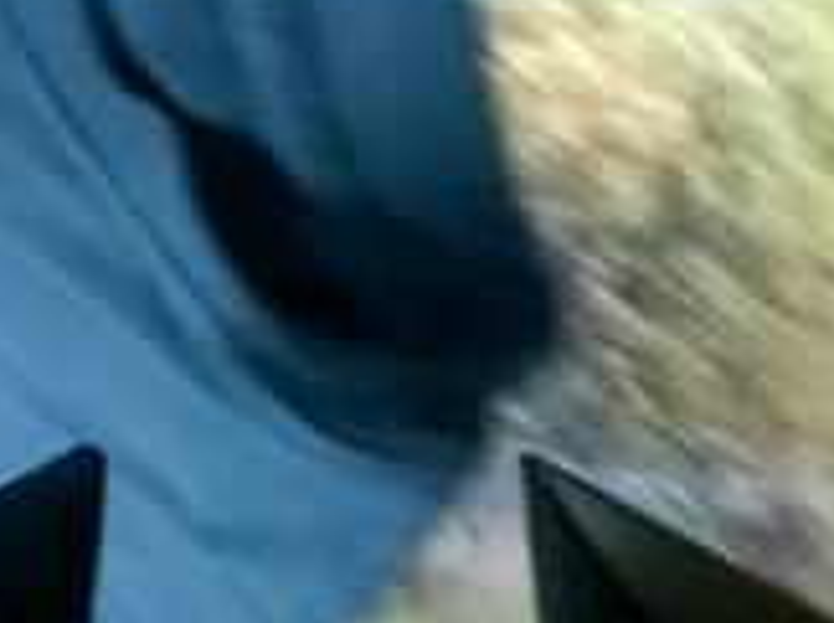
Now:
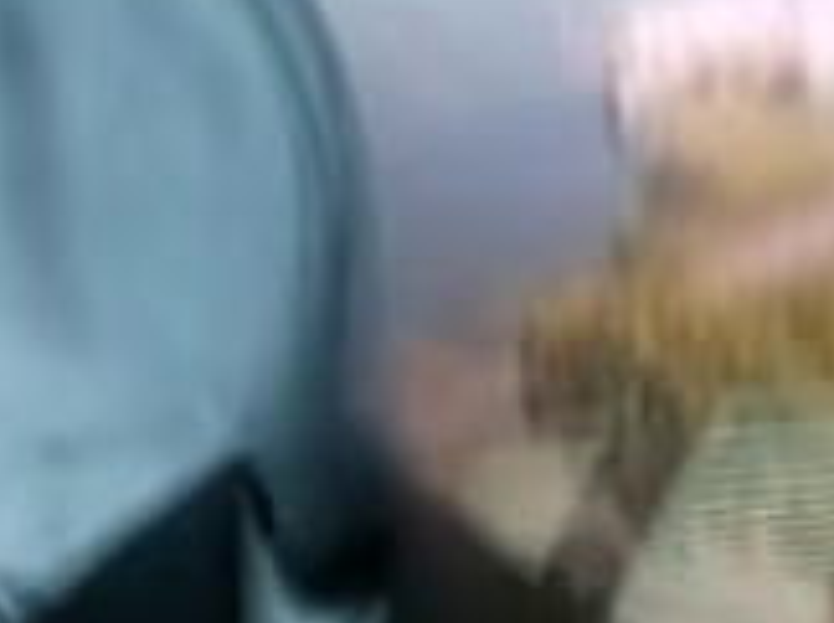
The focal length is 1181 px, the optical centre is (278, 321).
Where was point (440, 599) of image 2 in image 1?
on the gripper
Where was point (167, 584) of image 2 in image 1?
on the gripper
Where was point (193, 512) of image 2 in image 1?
on the gripper
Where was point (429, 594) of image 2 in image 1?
on the gripper
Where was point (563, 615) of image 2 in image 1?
on the gripper
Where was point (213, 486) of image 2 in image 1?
on the gripper
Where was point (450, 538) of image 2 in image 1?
on the gripper
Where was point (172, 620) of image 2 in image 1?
on the gripper
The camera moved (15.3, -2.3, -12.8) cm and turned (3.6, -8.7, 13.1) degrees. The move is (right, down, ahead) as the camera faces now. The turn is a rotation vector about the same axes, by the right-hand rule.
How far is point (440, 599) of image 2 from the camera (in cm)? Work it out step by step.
Match in image 1: it moves with the camera, so can't triangulate
Depth ≈ 11.9 cm
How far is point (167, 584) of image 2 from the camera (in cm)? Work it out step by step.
Match in image 1: it moves with the camera, so can't triangulate
Depth ≈ 11.7 cm
